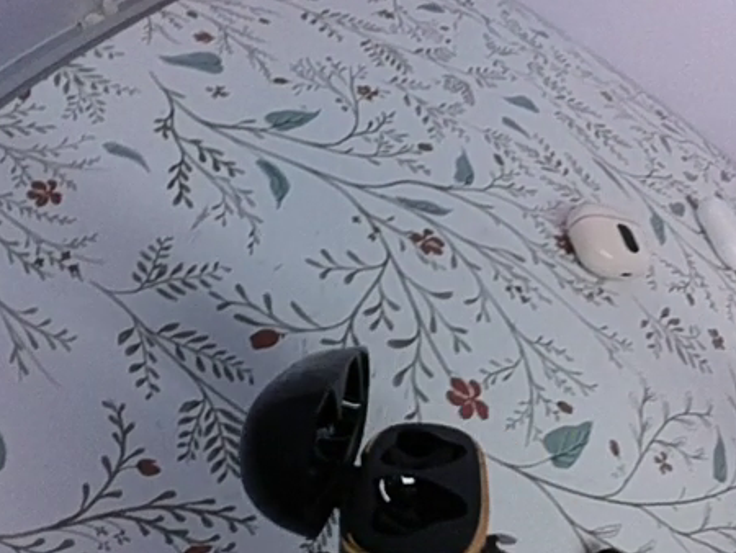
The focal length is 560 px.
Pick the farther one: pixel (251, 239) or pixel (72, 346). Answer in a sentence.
It would be pixel (251, 239).

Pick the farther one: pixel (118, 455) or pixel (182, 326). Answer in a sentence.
It would be pixel (182, 326).

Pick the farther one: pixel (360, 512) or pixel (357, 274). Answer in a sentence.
It would be pixel (357, 274).

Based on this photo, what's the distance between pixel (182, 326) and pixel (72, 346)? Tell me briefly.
Looks like 3.8 centimeters.

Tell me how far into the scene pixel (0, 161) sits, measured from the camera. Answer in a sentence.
That's 18.6 centimeters.

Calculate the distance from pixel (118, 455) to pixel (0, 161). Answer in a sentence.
I get 12.8 centimeters.

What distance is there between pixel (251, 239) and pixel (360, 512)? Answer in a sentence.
That's roughly 15.3 centimeters.

